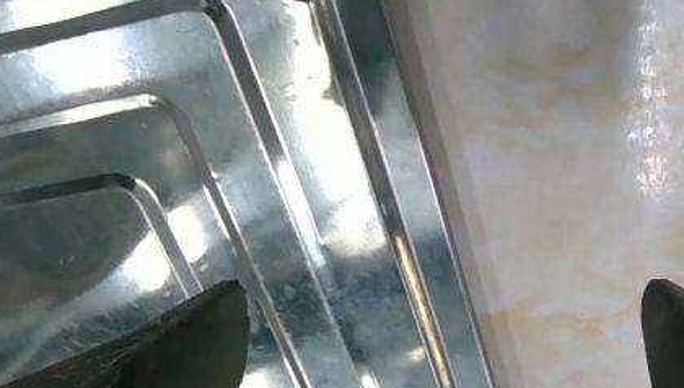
How far from the camera would you say the spot at x=629, y=25 is?
1: 0.113 metres
2: 0.167 metres
2
I'm trying to figure out if the spot at x=166, y=263 or the spot at x=347, y=150 is closer to the camera. Which?
1: the spot at x=166, y=263
2: the spot at x=347, y=150
2
Guess how far the spot at x=114, y=49 is from the lens.
1: 0.200 metres
2: 0.051 metres
3: 0.101 metres
4: 0.026 metres
1
Which is the closer of the two, the spot at x=57, y=235 or the spot at x=629, y=103?
1: the spot at x=629, y=103
2: the spot at x=57, y=235
1
Given 0.09 metres, is the spot at x=4, y=118 nearer the camera than that?
1: Yes
2: No
2
